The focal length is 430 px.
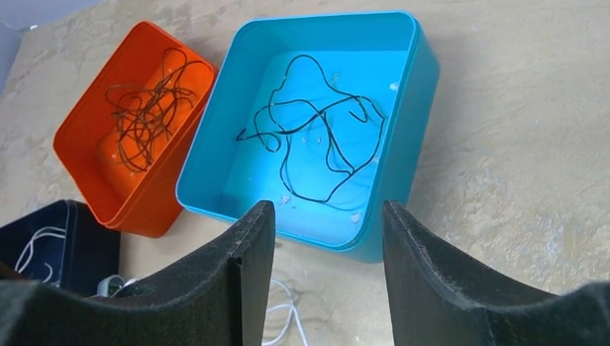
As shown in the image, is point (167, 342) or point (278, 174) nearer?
point (167, 342)

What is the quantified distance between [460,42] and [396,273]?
0.29 meters

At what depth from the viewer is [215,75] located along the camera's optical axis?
1.312 feet

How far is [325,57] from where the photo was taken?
0.41 m

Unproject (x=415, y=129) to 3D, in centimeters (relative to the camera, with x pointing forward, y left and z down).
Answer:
(32.1, -8.4, -3.3)

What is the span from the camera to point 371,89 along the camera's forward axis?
0.38 metres

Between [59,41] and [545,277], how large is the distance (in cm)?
77.9

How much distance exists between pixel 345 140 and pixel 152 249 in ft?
0.77

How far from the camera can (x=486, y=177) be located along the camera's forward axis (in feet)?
0.99

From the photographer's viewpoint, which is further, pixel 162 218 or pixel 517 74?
pixel 162 218

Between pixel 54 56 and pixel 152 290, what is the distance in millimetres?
782

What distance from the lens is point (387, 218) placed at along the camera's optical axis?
0.13 m

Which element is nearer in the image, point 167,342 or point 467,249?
point 167,342

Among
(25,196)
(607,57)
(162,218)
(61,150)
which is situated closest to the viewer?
(607,57)

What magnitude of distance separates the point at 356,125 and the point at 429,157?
72mm

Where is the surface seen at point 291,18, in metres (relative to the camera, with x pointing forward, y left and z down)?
(0.377, 0.011, -0.136)

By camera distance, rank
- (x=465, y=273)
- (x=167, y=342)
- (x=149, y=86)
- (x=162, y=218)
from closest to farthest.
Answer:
1. (x=167, y=342)
2. (x=465, y=273)
3. (x=162, y=218)
4. (x=149, y=86)

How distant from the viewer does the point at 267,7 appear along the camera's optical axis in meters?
0.49

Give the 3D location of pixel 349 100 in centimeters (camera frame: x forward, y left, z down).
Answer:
(38.3, -4.0, -6.5)

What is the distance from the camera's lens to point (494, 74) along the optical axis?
12.73 inches

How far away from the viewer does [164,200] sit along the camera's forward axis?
0.43 meters

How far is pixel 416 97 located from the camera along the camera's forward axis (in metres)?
0.32

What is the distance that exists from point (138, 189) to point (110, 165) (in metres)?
0.15
